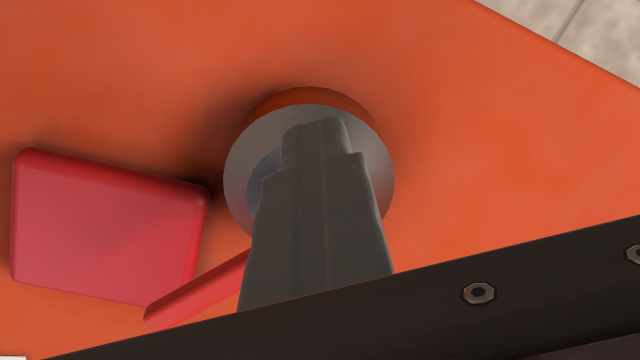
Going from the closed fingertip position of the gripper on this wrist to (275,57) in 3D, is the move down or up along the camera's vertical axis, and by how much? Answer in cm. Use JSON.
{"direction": "up", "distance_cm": 6.2}

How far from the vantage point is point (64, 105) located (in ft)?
1.046

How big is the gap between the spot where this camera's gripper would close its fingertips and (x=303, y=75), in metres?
0.139

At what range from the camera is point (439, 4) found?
11.71 inches

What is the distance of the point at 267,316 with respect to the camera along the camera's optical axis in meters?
0.075

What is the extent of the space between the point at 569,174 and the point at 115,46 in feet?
0.967

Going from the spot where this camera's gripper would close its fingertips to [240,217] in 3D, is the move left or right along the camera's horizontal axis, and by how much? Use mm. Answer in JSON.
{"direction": "left", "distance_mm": 47}

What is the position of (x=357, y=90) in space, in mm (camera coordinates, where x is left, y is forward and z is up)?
(-23, 318, 54)

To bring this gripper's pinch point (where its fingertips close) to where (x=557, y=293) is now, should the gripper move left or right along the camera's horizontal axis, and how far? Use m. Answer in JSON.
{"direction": "right", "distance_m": 0.029}

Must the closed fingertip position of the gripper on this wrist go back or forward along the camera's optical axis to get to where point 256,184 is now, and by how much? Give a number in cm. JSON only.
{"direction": "forward", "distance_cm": 10.3}

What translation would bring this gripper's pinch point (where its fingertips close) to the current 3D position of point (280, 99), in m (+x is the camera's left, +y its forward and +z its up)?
(0.023, 0.116, 0.036)

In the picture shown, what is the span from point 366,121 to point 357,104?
0.076ft

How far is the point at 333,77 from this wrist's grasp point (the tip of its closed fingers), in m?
0.139

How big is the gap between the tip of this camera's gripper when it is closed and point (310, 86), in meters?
0.138

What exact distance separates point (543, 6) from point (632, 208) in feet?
2.477

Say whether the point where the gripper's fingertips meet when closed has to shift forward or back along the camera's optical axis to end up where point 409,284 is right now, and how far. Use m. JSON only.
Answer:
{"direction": "back", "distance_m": 0.113}

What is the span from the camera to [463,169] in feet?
1.123

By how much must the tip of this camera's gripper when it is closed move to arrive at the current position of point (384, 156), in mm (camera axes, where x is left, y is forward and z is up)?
(-36, 111, 3)

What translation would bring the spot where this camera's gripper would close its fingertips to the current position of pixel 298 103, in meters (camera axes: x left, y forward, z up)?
(0.012, 0.101, 0.032)

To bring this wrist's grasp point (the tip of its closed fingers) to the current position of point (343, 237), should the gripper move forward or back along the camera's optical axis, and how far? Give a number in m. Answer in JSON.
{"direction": "back", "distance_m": 0.078}
